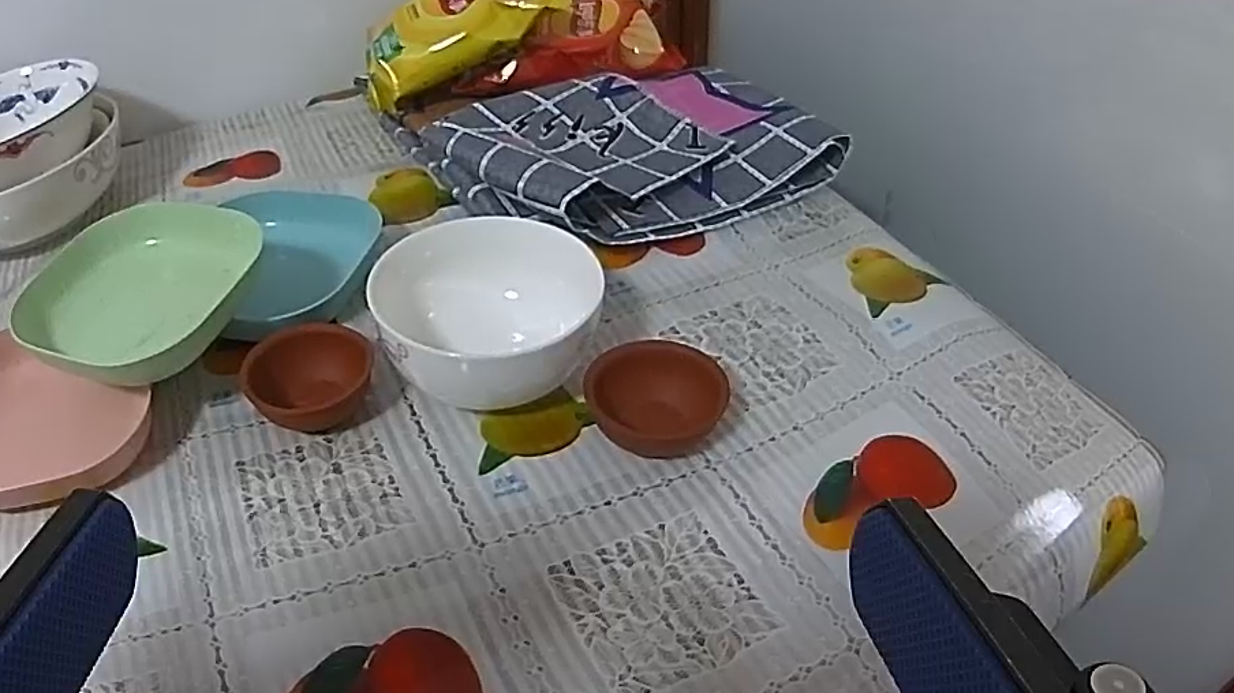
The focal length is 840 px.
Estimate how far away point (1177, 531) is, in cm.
44.6
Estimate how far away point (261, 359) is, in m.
0.444
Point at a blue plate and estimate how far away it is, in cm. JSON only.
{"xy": [322, 236], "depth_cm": 56.7}
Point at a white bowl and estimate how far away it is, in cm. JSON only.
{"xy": [481, 304], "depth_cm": 48.1}
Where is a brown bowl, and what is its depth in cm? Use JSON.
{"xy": [655, 397], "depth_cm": 43.0}
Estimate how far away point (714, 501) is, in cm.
37.9
